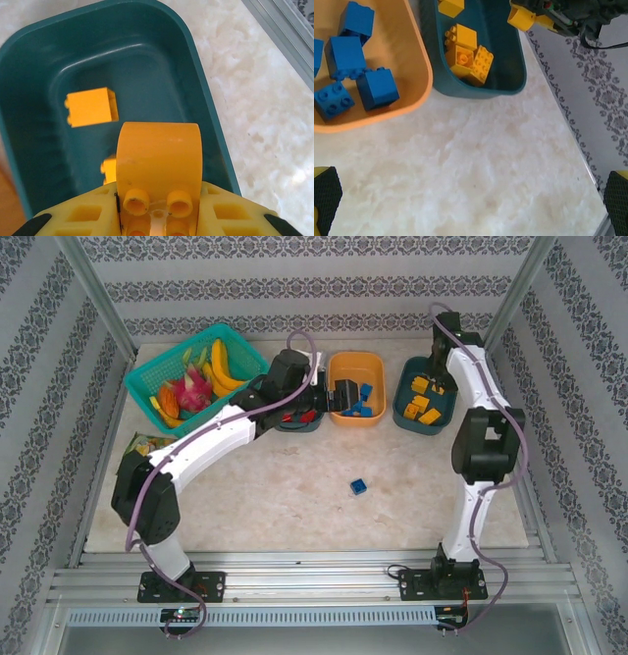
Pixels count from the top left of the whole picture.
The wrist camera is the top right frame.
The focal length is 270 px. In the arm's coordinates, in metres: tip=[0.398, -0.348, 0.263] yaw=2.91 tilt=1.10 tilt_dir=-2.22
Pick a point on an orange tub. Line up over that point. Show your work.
Orange tub: pixel (409, 26)
Going straight down, the gripper lands at: (314, 211)
Error right in the picture ≈ 0.038 m
Error up in the picture ≈ 0.203 m
Picture right, in the arm's axes = (cos(yaw), sin(yaw)) = (cos(2.91), sin(2.91)) = (-0.973, 0.230)
Picture up, in the arm's axes = (-sin(yaw), cos(yaw)) = (-0.230, -0.973)
Move = error right · picture right + error up · picture up = 0.038 · (-0.973, 0.230) + 0.203 · (-0.230, -0.973) = (-0.084, -0.189) m
Goal = tip + move = (0.398, -0.348) + (-0.084, -0.189) = (0.314, -0.537) m
Distance to move = √((-0.084)² + (-0.189)²) = 0.207 m
Already lined up (within 0.02 m)? 0.207 ≥ 0.02, so no
